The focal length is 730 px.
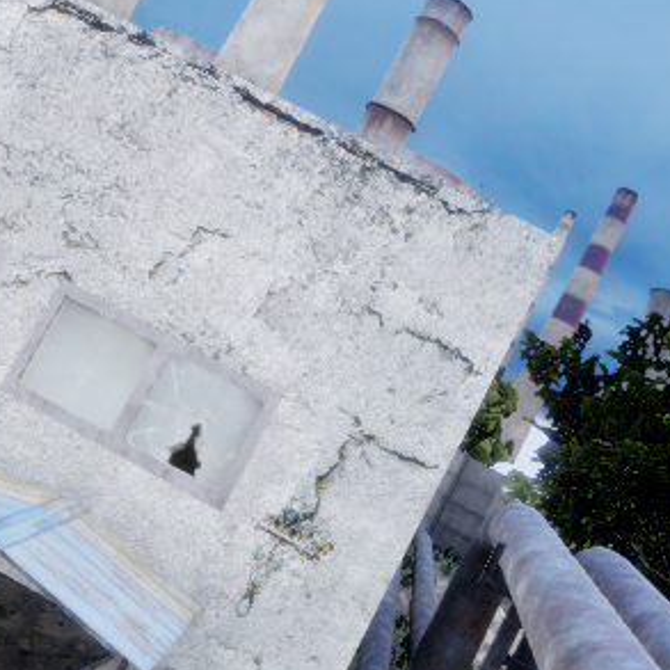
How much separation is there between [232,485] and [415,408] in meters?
2.05

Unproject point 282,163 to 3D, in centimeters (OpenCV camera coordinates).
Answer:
(-54, -188, 789)

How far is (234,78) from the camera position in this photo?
7.99 m

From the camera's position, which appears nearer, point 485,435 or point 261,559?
point 261,559

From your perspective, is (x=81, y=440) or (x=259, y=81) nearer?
(x=81, y=440)

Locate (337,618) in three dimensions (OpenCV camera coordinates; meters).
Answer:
(0.06, 2.82, 7.64)

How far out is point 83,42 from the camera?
8218 millimetres

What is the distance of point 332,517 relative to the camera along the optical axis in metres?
7.68

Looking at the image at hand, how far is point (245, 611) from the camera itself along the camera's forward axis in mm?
7761

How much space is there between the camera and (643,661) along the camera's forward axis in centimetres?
356

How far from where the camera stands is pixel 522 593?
5.19 m

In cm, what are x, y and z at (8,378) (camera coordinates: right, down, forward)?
(-341, 42, 820)

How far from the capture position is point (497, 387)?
127 ft

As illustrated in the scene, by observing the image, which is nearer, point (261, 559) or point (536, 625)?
point (536, 625)

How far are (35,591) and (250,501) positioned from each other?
7.72ft

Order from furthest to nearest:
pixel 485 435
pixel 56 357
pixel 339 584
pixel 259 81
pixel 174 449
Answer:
pixel 485 435 → pixel 259 81 → pixel 56 357 → pixel 174 449 → pixel 339 584

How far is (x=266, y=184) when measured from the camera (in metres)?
7.90

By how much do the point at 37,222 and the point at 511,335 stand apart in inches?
205

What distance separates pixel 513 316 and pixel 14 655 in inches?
328

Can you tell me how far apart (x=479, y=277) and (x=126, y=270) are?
3.75 metres

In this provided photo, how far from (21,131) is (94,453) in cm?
359

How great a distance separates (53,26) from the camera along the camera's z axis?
8.26 meters

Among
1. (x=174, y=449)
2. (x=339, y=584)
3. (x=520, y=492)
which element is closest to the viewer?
(x=339, y=584)
